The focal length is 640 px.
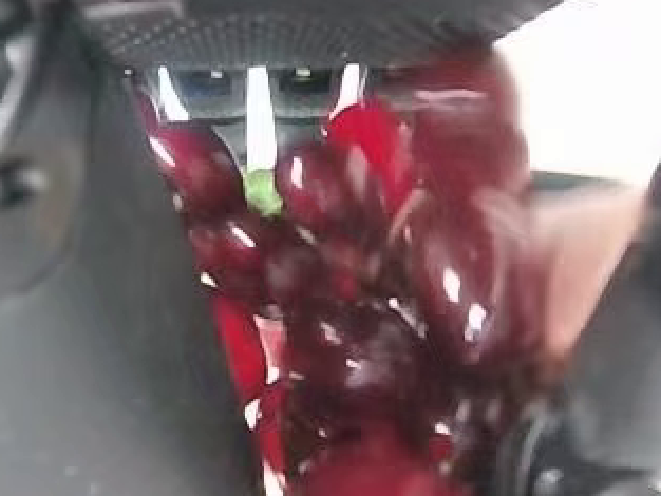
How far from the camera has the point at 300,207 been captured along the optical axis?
0.374 ft

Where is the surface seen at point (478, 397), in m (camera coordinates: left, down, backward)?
(-0.021, 0.022, -0.098)

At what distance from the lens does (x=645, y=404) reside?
76 millimetres

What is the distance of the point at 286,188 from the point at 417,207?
1.02 inches

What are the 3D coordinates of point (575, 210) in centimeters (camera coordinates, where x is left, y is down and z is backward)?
(-3.8, -0.6, -11.0)

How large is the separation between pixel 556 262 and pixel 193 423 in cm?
6.1

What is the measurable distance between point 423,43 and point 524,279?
0.141 feet

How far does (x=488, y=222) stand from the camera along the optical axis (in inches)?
3.97

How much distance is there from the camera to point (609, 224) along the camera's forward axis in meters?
0.109

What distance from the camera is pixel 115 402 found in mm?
65

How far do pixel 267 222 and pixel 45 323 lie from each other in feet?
0.207

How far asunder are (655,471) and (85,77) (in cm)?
7.1

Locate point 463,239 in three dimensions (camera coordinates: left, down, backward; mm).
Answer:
(-19, -1, -100)

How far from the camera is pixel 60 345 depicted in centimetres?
5.8

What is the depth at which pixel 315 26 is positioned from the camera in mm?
64

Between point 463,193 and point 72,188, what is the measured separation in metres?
0.067

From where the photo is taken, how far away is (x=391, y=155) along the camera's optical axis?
0.110 meters

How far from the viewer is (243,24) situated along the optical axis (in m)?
0.060
